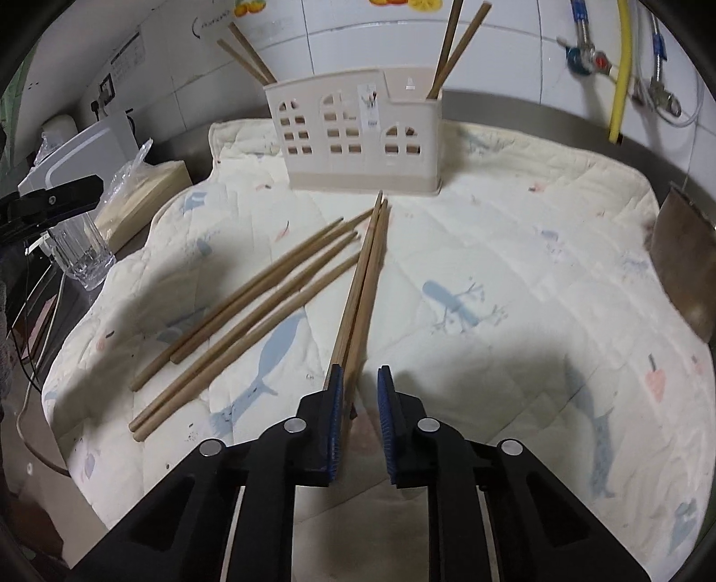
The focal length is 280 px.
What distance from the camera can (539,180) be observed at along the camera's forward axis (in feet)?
0.907

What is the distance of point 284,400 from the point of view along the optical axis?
14.2cm

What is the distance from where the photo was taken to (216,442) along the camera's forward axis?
66mm

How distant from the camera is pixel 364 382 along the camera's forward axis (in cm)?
14.5

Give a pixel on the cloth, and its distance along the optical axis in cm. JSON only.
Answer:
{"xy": [515, 278], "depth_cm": 18.1}

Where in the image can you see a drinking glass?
[82,250]

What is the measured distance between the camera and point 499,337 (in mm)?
151

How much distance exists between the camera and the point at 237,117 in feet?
1.198

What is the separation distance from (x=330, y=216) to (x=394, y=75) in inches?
7.23

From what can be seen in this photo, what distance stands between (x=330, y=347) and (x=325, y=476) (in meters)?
0.101

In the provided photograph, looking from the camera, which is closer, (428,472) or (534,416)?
(428,472)

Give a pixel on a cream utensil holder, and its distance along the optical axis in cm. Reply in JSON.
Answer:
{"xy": [358, 134], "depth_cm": 24.4}

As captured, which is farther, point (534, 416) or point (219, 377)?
point (219, 377)

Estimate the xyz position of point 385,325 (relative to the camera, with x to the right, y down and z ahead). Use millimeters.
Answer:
(18, 13, 169)

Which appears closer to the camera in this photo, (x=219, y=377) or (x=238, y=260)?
(x=219, y=377)

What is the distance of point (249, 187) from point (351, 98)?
0.678ft

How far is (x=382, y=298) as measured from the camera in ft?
0.603

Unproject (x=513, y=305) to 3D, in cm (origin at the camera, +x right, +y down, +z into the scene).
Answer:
(10.6, 0.1, 16.5)

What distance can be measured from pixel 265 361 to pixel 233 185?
0.329m

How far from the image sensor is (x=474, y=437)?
0.377ft
